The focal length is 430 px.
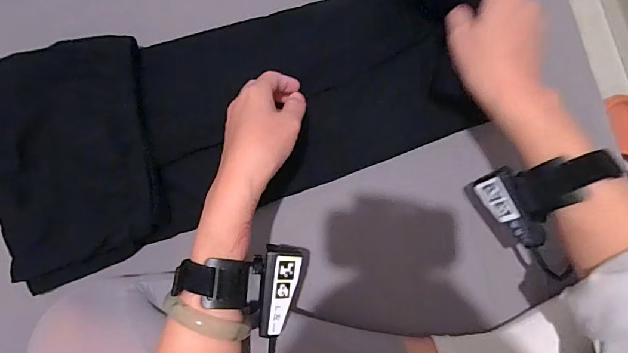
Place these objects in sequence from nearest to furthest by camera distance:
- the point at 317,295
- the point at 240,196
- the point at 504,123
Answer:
the point at 240,196 → the point at 504,123 → the point at 317,295

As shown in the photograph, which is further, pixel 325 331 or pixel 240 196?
pixel 325 331

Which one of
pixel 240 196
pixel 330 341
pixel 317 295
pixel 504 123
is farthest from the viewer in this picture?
pixel 317 295

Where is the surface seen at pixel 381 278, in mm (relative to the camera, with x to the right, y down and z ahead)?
(68, 105, 452)

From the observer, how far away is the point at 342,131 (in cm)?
46.9

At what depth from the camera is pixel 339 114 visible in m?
0.47

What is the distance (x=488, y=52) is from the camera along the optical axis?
0.37 m

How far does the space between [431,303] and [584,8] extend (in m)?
0.89

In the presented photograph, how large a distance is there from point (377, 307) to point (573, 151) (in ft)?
0.76

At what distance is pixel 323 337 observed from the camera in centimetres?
39.7

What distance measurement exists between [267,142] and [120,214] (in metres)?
0.20

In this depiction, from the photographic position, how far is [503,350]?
16.41 inches

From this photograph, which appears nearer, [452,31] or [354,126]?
[452,31]

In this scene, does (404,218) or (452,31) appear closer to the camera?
(452,31)

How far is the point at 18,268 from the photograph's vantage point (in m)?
0.42

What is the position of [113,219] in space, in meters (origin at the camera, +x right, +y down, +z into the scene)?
(-0.211, 0.045, 0.431)

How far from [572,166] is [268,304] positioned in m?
0.25

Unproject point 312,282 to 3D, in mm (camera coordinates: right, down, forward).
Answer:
(-4, 110, 445)

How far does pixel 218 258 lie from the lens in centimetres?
30.8

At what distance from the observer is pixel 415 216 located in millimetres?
449

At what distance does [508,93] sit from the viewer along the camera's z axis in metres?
0.36

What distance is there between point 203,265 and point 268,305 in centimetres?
6.5

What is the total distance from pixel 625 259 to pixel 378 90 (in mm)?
261
